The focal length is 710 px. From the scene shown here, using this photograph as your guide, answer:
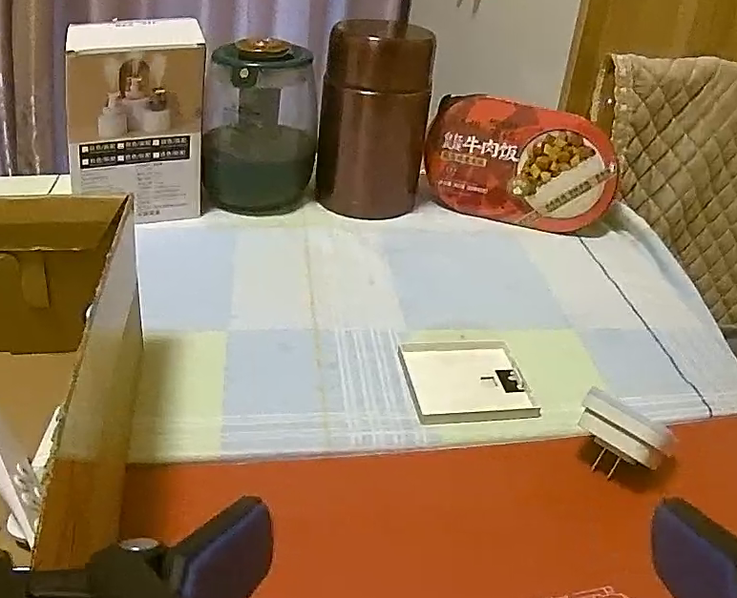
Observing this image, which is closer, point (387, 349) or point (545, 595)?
point (545, 595)

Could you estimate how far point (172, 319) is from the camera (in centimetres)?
56.1

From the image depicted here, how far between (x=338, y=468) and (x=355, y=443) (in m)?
0.03

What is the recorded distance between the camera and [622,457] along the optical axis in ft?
1.43

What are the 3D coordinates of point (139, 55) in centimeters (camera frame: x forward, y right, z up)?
(59.6, -21.0, 21.9)

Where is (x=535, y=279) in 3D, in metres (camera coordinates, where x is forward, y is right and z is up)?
(0.666, 0.158, 0.019)

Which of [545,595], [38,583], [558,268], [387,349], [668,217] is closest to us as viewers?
[38,583]

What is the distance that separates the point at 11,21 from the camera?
1.34 m

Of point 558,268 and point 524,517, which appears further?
point 558,268

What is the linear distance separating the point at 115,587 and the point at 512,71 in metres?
0.99

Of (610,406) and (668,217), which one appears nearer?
(610,406)

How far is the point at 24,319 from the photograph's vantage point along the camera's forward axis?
48.7 cm

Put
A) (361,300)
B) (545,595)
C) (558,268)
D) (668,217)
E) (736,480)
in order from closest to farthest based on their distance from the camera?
(545,595)
(736,480)
(361,300)
(558,268)
(668,217)

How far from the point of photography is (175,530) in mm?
387

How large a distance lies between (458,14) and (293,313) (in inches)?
31.85

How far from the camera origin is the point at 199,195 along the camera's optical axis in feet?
2.29

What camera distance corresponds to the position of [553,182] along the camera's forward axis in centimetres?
73.2

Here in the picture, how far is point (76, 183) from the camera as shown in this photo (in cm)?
64.0

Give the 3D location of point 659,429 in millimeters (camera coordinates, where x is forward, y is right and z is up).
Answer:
(420, 183, -83)

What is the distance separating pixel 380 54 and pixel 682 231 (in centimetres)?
47.5

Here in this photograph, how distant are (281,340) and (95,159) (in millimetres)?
266

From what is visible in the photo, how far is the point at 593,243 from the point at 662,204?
17.7 centimetres

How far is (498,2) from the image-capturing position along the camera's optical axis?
1009mm
